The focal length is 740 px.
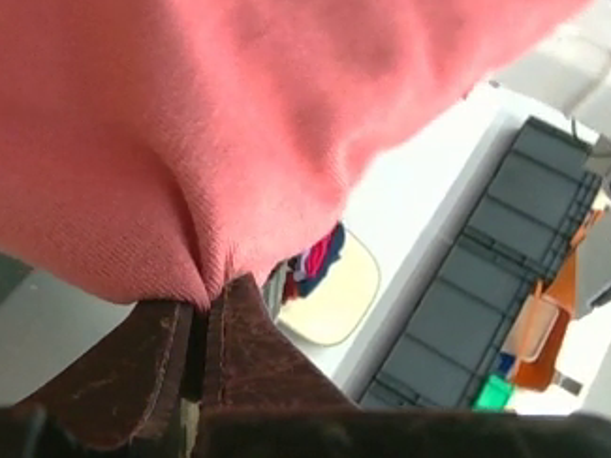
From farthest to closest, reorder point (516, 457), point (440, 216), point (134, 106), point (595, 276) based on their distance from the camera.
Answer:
1. point (440, 216)
2. point (595, 276)
3. point (134, 106)
4. point (516, 457)

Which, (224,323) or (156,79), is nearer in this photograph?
(224,323)

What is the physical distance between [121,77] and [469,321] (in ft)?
8.51

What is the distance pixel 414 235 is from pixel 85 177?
2675 millimetres

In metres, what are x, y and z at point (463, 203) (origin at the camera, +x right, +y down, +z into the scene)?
(0.581, -0.098, 2.796)

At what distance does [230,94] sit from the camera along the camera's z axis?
12.8 cm

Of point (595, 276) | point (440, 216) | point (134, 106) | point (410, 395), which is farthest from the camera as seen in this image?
point (440, 216)

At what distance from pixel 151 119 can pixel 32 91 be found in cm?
2.7

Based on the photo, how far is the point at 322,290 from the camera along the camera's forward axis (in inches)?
104.79

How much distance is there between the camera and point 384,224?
2.78 m

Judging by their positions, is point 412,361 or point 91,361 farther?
point 412,361

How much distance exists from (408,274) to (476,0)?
8.461ft

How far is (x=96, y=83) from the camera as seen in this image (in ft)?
0.42

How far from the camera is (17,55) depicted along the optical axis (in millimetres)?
134

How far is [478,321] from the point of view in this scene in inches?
103.50

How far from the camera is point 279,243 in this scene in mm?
135

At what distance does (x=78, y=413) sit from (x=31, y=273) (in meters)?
0.36

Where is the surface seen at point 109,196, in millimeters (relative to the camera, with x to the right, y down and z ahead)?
(-33, -6, 121)

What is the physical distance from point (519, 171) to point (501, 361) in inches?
28.57

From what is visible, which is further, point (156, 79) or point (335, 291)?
point (335, 291)

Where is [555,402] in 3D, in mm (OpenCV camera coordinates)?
(923, 643, 2855)

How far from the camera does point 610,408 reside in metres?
2.85

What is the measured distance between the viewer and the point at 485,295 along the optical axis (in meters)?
2.66
